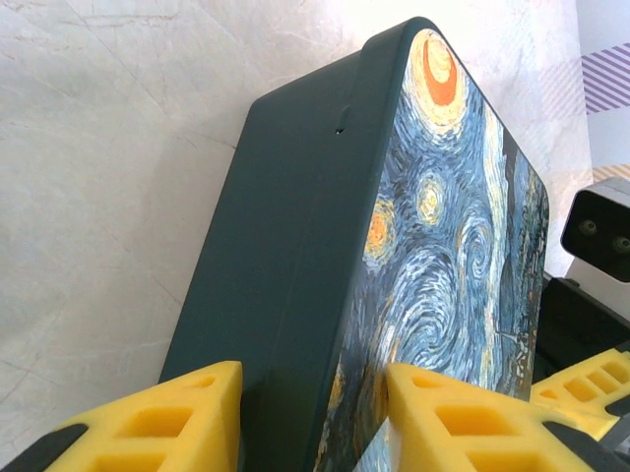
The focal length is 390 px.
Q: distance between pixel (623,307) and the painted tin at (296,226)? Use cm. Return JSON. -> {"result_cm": 20.6}
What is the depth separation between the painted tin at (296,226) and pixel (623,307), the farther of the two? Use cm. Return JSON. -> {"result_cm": 10.4}
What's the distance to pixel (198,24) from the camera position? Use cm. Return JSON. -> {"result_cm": 14.0}
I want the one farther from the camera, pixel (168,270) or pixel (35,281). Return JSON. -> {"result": "pixel (168,270)"}
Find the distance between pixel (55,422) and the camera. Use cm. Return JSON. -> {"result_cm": 11.0}
